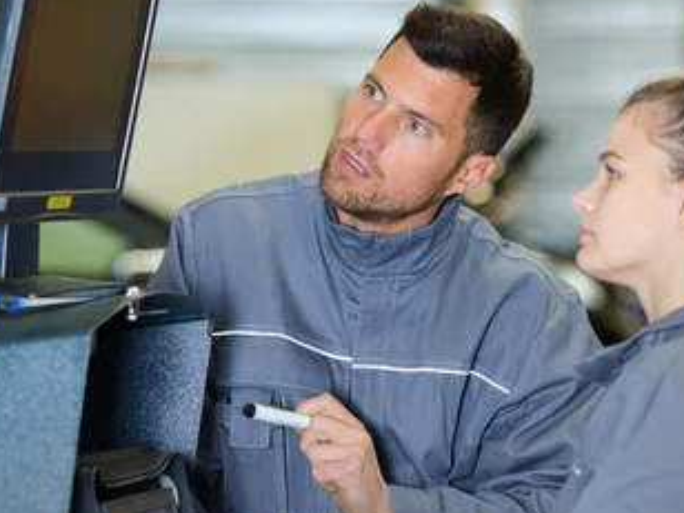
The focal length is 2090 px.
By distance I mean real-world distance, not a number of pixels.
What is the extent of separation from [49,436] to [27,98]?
1.11 feet

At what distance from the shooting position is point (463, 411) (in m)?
2.60

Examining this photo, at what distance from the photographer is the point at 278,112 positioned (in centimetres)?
917

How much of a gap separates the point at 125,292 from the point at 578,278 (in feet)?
21.6

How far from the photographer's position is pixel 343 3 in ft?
38.4

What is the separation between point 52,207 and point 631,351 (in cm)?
60

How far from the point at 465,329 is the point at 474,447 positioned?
0.48 ft

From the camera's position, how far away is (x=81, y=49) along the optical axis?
84.0 inches

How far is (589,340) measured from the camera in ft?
8.60

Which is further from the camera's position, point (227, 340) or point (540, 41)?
point (540, 41)

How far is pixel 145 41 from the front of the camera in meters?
2.28

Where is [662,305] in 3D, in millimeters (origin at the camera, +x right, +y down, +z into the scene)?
(313, 48, 2039)

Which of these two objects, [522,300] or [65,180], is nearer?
[65,180]

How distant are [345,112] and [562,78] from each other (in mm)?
9065

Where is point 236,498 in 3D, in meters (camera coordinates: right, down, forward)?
(-0.13, 0.30, 2.60)

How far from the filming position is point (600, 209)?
2.04 meters

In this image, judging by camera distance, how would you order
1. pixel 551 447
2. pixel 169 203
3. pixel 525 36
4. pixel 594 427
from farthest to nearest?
pixel 525 36 → pixel 169 203 → pixel 551 447 → pixel 594 427

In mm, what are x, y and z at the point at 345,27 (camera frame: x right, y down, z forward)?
(18, -1277, 11696)

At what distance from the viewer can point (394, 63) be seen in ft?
8.65

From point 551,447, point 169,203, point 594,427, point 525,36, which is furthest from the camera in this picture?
point 525,36

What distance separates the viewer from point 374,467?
2364 mm

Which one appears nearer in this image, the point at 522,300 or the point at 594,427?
the point at 594,427

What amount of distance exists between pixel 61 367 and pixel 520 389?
823 millimetres
